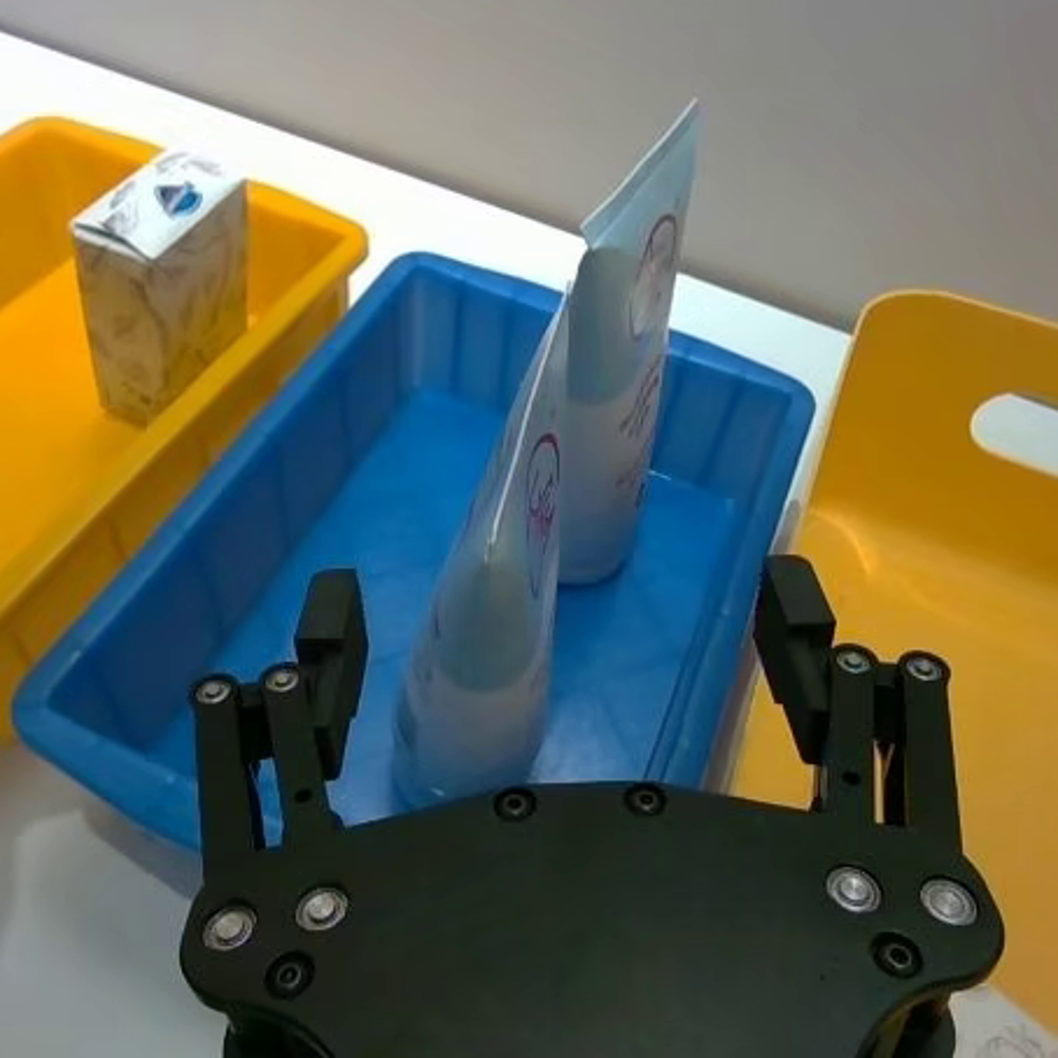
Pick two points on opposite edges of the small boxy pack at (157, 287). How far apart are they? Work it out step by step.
Physical span ≈ 6.4 cm
Opposite edges: (80, 291), (245, 283)
Span in pixels = √((245 − 80)² + (291 − 283)²) = 165 px
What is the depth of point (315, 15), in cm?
50.5
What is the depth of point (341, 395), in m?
0.355
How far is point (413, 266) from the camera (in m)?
0.393
